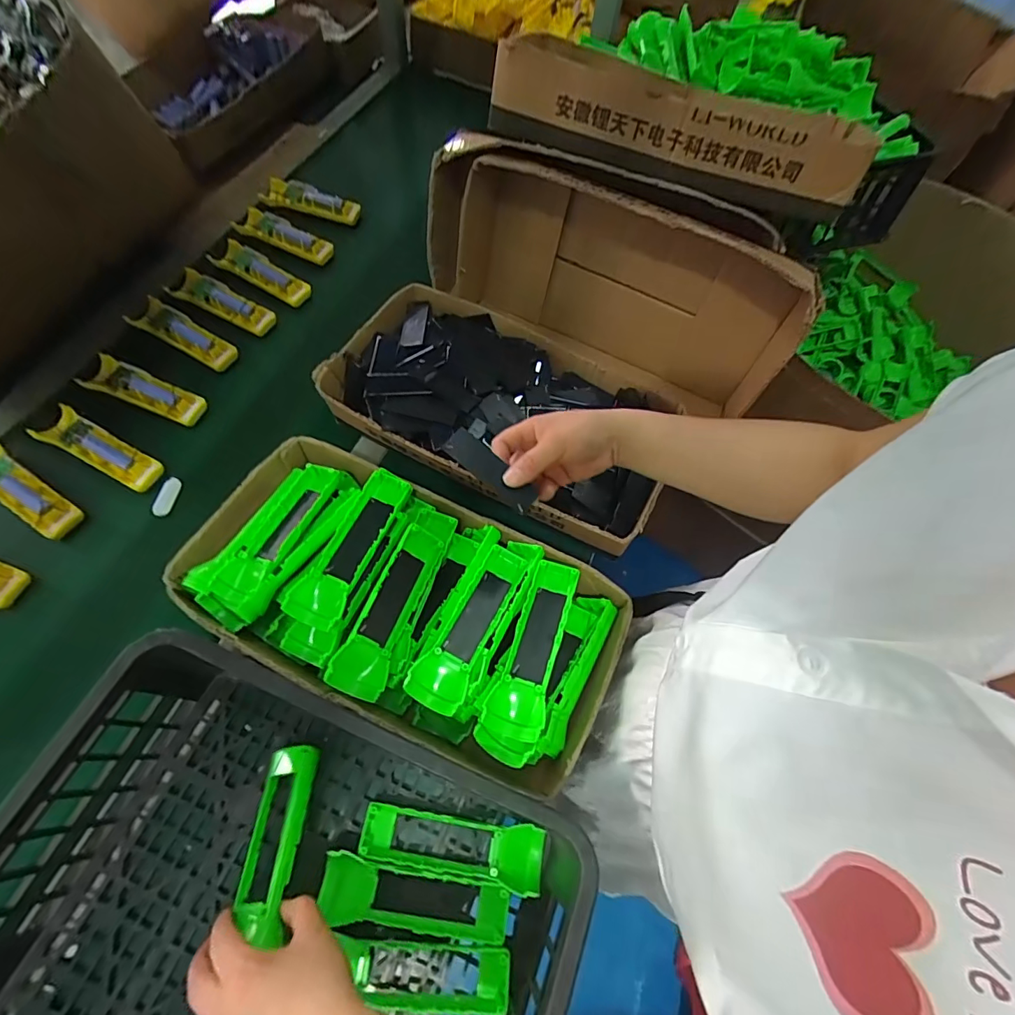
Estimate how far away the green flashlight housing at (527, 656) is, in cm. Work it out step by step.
Endpoints: (547, 560), (502, 763)
Physical span ≈ 19.2 cm
Span in the image = √((547 − 502)² + (763 − 560)²) = 208 px
Focal length ≈ 490 px
Depth = focal length × physical span / span in the image = 490 × 19.2 / 208 = 45.2 cm
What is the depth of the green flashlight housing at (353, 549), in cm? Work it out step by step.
Endpoints: (406, 482), (299, 623)
Physical span ≈ 17.6 cm
Span in the image = √((406 − 299)² + (623 − 482)²) = 177 px
Depth = focal length × physical span / span in the image = 490 × 17.6 / 177 = 48.7 cm
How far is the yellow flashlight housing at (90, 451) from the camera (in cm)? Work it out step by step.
Endpoints: (27, 429), (146, 492)
Physical span ≈ 16.7 cm
Span in the image = √((146 − 27)² + (492 − 429)²) = 135 px
Depth = focal length × physical span / span in the image = 490 × 16.7 / 135 = 60.6 cm
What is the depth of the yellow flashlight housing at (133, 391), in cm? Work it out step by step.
Endpoints: (95, 371), (204, 413)
Physical span ≈ 15.5 cm
Span in the image = √((204 − 95)² + (413 − 371)²) = 117 px
Depth = focal length × physical span / span in the image = 490 × 15.5 / 117 = 64.9 cm
